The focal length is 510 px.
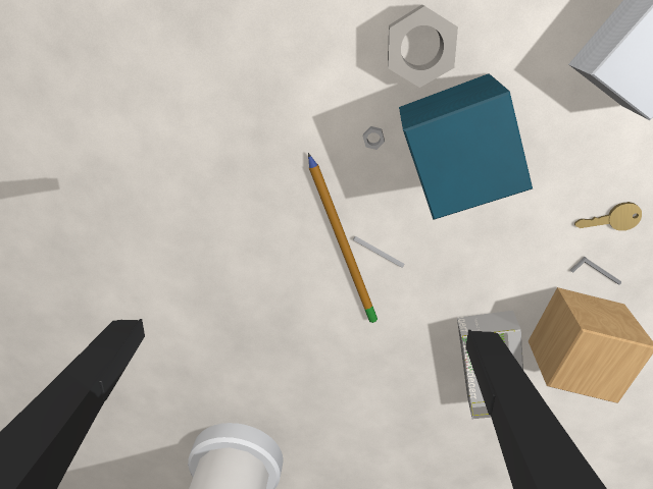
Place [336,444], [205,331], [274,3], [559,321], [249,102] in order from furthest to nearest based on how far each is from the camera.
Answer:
[336,444] → [205,331] → [559,321] → [249,102] → [274,3]

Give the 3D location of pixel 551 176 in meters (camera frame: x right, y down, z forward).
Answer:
(0.152, -0.046, 0.342)

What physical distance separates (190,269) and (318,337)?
0.391 ft

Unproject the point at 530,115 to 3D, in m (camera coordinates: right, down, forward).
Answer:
(0.131, -0.083, 0.325)

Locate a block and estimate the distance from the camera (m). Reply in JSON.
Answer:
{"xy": [466, 146], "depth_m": 0.279}

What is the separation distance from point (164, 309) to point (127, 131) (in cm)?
15.0

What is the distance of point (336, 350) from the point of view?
42.8 centimetres

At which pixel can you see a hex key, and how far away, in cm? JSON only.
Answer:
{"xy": [596, 268], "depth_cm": 36.8}

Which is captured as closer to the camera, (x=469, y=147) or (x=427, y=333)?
(x=469, y=147)

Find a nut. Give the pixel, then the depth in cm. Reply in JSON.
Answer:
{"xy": [377, 144], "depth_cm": 33.7}

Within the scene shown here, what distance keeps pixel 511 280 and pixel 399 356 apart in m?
0.11

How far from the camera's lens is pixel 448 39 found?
0.949 feet

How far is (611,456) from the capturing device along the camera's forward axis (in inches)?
18.00

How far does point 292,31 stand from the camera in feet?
1.03

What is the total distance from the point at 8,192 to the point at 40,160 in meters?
0.04

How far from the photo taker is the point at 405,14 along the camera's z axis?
0.30m

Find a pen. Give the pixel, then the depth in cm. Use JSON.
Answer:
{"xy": [341, 238], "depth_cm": 37.0}

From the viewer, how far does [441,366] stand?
426 mm

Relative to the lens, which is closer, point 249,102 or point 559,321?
point 249,102

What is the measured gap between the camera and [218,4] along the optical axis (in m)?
0.31

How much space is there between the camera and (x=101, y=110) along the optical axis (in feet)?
1.14
